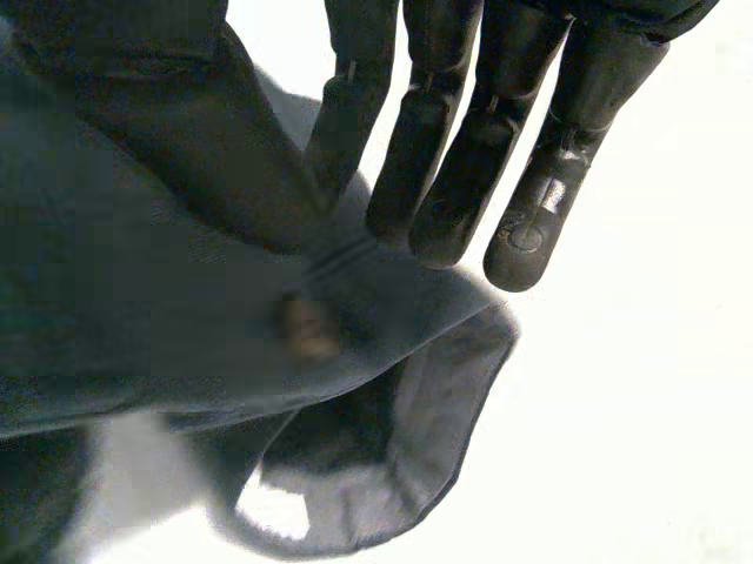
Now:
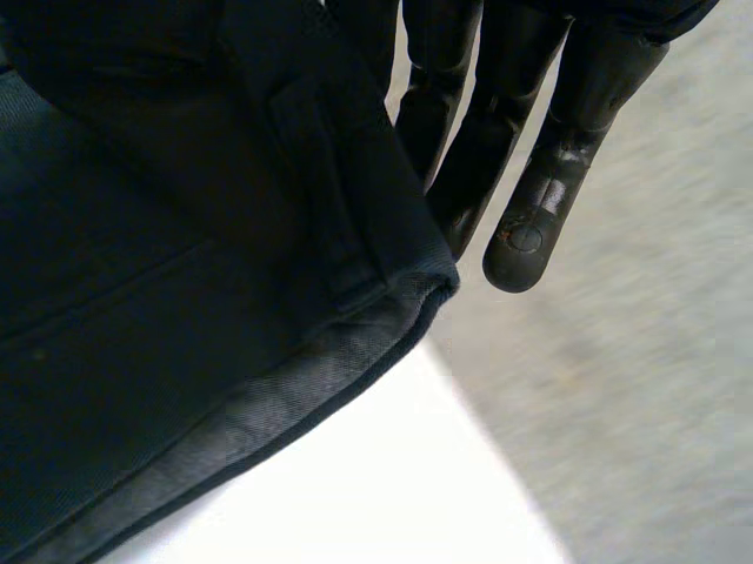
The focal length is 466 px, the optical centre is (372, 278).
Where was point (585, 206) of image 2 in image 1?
[617, 165]
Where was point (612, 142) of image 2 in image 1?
[645, 107]
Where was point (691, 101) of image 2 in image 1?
[720, 68]
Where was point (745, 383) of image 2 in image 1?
out of view
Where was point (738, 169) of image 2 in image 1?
out of view
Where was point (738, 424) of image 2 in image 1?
out of view
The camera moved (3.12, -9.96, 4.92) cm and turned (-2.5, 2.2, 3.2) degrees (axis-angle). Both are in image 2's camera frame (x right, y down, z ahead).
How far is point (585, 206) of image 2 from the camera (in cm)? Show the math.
Match in image 1: (617, 165)
Lens distortion: small
With the camera's turn undone = (617, 165) rotated by (2.5, -2.2, -3.2) degrees = (590, 133)
Shift in y = 133 - 206 = -73 px
Pixels from centre = 133 - 278 = -145 px
Depth = (focal length × move down - pixels from centre × move ahead) / shift = (466 × (-9.96) - (-145) × 4.92) / (-73) = (-4641.36 - (-713.4)) / (-73) = -3927.96 / (-73) = 53.8 cm
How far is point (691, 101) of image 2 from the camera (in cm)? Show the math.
Match in image 1: (720, 68)
Lens distortion: small
With the camera's turn undone = (720, 68) rotated by (2.5, -2.2, -3.2) degrees = (687, 30)
Shift in y = 30 - 101 = -71 px
Pixels from centre = 30 - 278 = -248 px
Depth = (focal length × move down - pixels from centre × move ahead) / shift = (466 × (-9.96) - (-248) × 4.92) / (-71) = (-4641.36 - (-1220.16)) / (-71) = -3421.2 / (-71) = 48.2 cm
